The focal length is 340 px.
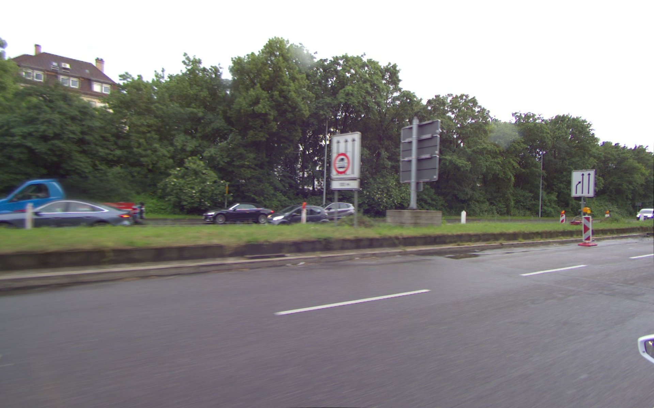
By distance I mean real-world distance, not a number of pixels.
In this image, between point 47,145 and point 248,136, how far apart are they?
13.5 meters

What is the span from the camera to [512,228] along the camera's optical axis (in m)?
14.9

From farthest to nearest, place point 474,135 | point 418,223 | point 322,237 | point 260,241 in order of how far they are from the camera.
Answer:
1. point 474,135
2. point 418,223
3. point 322,237
4. point 260,241

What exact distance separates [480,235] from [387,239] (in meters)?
4.82

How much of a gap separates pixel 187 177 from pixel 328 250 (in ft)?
67.8

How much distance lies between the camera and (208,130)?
30.2 metres

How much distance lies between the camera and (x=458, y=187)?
41.5 metres

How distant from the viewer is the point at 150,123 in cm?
2777

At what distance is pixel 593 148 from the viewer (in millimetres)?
63064

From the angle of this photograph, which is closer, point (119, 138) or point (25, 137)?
point (25, 137)

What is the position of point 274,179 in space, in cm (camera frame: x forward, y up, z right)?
(3186, 249, -522)

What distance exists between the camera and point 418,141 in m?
14.8

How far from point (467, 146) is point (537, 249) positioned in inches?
1143

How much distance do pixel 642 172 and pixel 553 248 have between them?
76230 mm

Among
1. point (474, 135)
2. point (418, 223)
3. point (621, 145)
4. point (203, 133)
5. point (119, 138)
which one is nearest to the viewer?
point (418, 223)

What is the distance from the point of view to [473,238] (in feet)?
43.5

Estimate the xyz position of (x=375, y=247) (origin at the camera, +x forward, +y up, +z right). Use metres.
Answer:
(10.95, -1.27, 1.50)

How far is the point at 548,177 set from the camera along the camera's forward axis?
5402 centimetres

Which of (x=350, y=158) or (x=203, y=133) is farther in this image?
(x=203, y=133)

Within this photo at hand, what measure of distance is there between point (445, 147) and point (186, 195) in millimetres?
29726

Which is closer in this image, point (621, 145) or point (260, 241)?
point (260, 241)

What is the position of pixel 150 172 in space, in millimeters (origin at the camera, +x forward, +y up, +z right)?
(29862, 2910, -15995)

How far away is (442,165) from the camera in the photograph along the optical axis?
1581 inches
